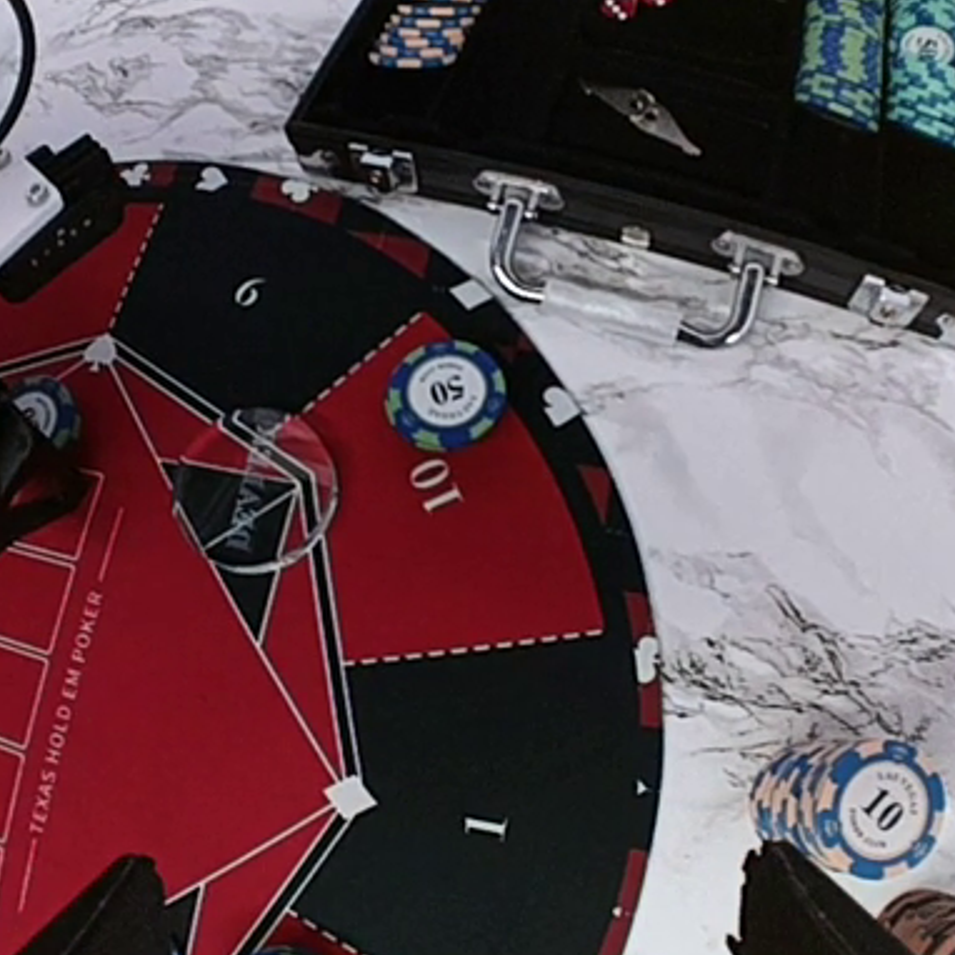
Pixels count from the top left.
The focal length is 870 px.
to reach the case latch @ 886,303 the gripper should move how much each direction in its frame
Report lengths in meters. 0.165 m right / 0.015 m up / 0.227 m forward
